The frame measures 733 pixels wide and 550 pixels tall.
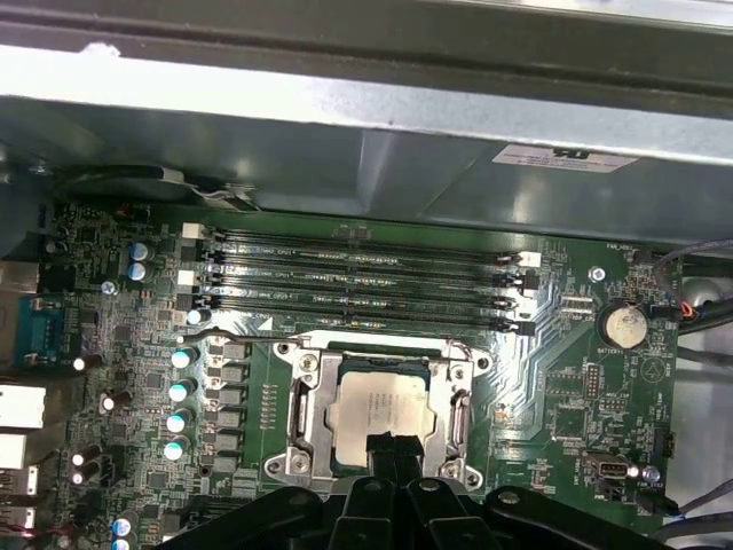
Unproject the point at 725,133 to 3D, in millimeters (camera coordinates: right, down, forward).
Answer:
(54, -22, 67)

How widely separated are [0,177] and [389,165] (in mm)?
128

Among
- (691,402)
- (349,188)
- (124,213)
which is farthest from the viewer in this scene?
(691,402)

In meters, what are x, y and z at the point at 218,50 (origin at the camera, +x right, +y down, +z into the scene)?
(-0.021, -0.033, 0.064)

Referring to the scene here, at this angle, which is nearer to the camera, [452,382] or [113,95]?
[113,95]

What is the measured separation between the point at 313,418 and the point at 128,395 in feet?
0.29

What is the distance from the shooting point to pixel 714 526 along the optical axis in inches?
7.19

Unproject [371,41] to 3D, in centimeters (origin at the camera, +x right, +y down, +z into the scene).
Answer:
(0.1, -3.4, 6.4)

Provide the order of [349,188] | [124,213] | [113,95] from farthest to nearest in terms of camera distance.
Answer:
[124,213] > [349,188] > [113,95]

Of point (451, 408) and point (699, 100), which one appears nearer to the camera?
point (699, 100)

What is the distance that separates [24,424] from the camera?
0.18 metres

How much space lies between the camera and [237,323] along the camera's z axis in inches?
8.39

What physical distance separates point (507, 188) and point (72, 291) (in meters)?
0.20

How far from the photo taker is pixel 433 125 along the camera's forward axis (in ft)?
0.21

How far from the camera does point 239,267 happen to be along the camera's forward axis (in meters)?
0.21

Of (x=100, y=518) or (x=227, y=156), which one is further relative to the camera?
(x=100, y=518)

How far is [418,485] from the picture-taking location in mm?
117

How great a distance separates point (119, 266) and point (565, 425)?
0.23 meters

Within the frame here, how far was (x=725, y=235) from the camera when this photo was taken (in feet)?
0.60

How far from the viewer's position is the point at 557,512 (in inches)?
4.01

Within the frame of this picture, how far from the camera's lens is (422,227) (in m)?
0.22

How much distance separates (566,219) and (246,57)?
151mm

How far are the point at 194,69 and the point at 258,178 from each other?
10.8 centimetres
